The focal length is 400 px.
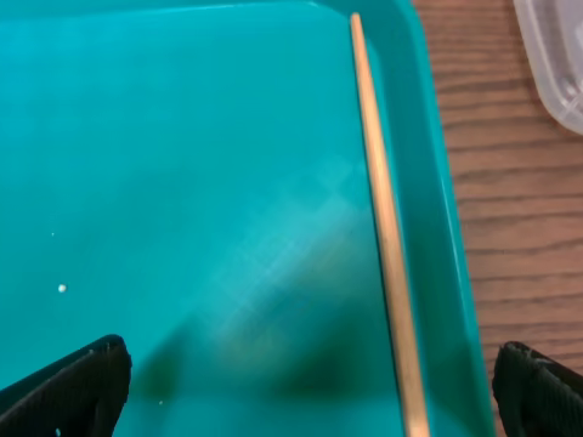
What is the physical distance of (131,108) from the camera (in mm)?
155

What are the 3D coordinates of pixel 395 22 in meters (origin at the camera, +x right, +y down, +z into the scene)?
(0.038, -0.072, 0.142)

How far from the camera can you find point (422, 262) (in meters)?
0.13

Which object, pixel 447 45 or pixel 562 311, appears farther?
pixel 447 45

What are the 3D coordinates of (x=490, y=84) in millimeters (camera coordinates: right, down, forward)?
(80, -54, 153)

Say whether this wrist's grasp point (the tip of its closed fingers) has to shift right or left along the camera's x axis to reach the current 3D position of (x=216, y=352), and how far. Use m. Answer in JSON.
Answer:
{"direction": "left", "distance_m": 0.030}

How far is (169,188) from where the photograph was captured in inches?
5.78

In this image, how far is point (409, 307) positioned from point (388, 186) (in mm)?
43

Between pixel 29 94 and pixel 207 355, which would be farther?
pixel 29 94

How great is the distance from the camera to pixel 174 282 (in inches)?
5.48

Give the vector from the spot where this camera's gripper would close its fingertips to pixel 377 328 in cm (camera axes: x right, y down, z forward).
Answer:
(2.4, 0.3, 3.7)

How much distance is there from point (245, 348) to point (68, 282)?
0.07m

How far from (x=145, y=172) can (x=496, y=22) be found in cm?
15.4

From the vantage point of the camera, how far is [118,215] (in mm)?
145

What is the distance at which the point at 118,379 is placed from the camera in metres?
0.09

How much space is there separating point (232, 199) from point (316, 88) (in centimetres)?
5.4

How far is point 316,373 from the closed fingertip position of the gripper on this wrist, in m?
0.04

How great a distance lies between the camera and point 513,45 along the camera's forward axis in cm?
15.6

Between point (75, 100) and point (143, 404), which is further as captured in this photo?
point (75, 100)

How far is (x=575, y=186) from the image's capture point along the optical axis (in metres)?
0.14

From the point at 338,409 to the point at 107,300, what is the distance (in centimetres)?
8.6

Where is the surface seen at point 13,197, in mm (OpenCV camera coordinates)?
(-101, -8, 149)

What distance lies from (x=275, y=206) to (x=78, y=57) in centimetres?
10.0

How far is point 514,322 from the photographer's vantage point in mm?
133

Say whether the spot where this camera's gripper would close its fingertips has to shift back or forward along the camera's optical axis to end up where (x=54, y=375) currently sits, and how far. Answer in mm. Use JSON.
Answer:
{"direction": "back", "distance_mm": 21}
